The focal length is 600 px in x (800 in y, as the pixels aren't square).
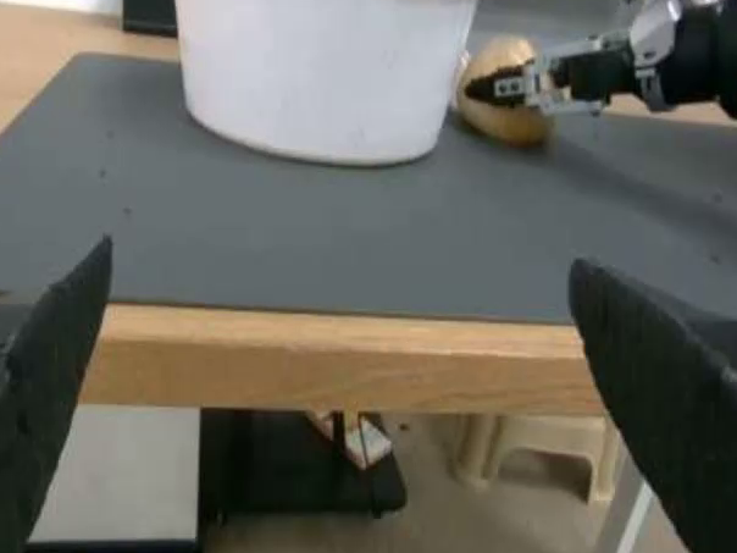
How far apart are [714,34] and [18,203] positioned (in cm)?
42.4

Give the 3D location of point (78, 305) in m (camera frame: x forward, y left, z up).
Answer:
(0.108, 0.056, -0.004)

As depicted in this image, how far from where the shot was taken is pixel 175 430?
101.1 centimetres

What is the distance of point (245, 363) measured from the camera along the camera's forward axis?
229 mm

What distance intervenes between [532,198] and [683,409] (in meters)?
0.312

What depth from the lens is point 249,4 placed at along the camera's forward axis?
1.109ft

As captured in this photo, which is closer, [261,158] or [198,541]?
[261,158]

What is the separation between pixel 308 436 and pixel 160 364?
45.91 inches

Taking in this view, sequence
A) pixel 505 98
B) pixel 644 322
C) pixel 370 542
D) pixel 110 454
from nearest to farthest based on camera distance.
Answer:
pixel 644 322
pixel 505 98
pixel 110 454
pixel 370 542

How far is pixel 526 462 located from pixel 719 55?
1250 millimetres

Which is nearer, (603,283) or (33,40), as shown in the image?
(603,283)

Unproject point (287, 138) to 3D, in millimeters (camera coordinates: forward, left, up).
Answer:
(367, 51, 65)

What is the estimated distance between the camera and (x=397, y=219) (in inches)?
13.08

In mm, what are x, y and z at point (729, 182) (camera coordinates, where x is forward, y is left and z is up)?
(517, -287, 57)

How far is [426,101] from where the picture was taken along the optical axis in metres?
0.396

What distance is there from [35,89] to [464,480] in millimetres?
1231

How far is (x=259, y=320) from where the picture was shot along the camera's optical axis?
0.773 ft

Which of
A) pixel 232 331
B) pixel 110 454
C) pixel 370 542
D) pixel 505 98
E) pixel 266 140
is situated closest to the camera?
pixel 232 331

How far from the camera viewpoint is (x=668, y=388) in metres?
0.105

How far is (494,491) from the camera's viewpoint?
4.762ft

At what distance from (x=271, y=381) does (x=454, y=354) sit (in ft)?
0.245

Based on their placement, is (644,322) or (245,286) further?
(245,286)

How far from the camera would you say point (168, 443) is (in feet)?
3.329
